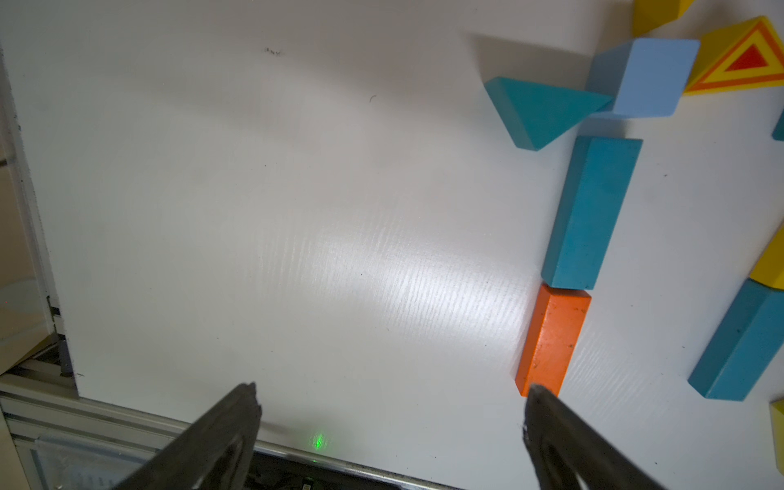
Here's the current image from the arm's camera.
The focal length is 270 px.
How far must the arm move sideways so the gripper is aligned with the orange bar at x=551, y=339? Reply in plain English. 116 millimetres right, approximately.
what's the forward distance to the orange bar at x=551, y=339 from the fingertips along the gripper's axis
Reply in plain English. It's 86 millimetres.
